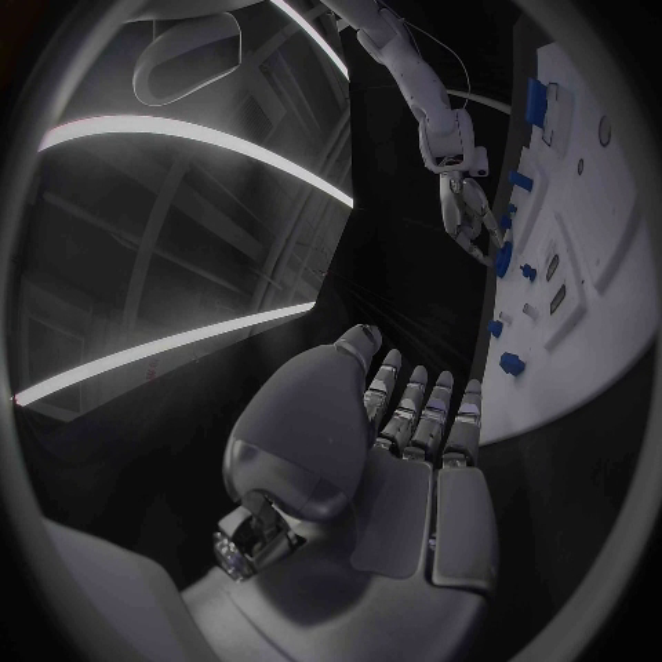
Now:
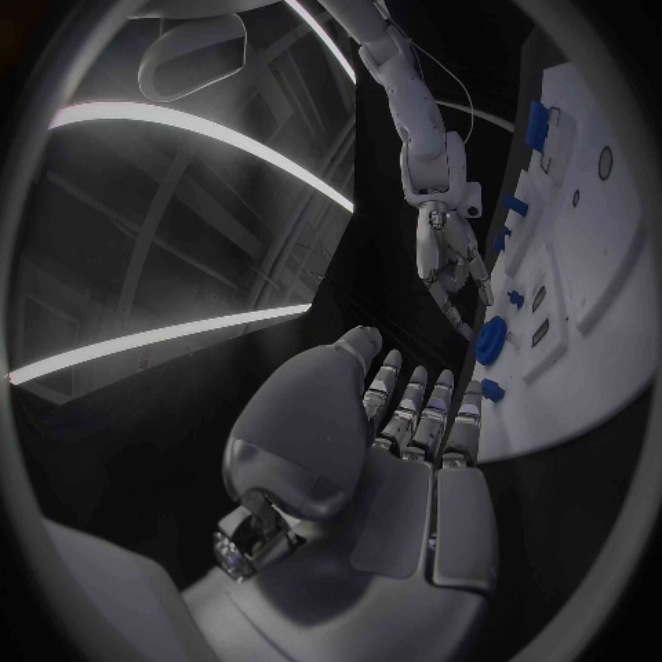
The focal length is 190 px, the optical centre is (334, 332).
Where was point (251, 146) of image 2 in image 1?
[247, 149]
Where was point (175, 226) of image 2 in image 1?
[175, 235]
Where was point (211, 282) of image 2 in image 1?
[214, 287]
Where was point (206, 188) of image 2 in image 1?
[204, 194]
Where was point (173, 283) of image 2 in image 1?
[175, 292]
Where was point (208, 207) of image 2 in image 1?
[207, 213]
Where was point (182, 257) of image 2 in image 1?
[184, 265]
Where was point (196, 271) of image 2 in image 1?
[198, 278]
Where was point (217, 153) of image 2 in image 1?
[213, 159]
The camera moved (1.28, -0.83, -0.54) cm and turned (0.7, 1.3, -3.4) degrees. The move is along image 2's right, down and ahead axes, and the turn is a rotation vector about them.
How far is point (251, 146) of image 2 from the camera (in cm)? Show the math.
Same point in image 1: (247, 149)
Lens distortion: too large to triangulate
Estimated depth ≈ 109.1 cm
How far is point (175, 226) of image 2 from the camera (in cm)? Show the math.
Same point in image 1: (175, 235)
Lens distortion: too large to triangulate
Estimated depth ≈ 139.2 cm
